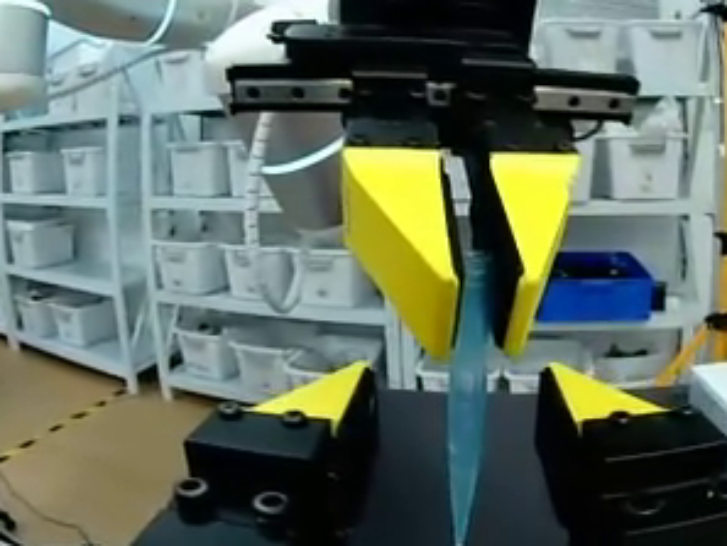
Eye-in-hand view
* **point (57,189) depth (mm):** 2648
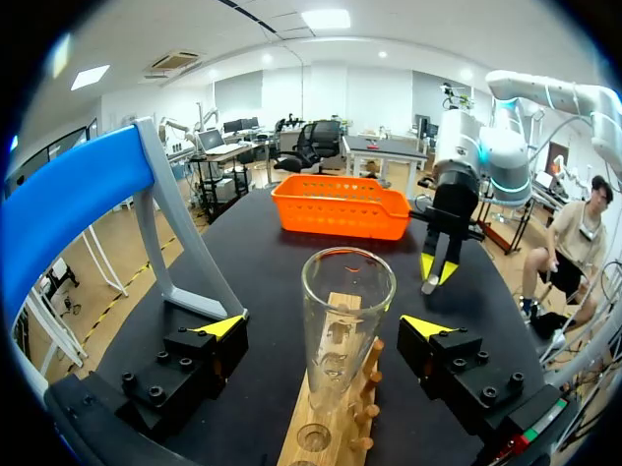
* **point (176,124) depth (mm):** 1915
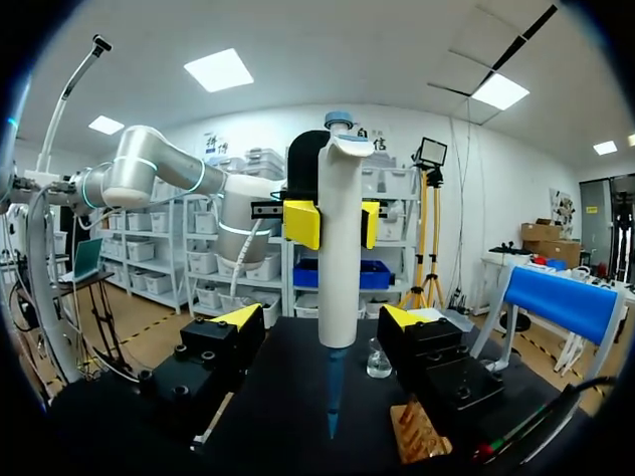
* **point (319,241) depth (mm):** 118
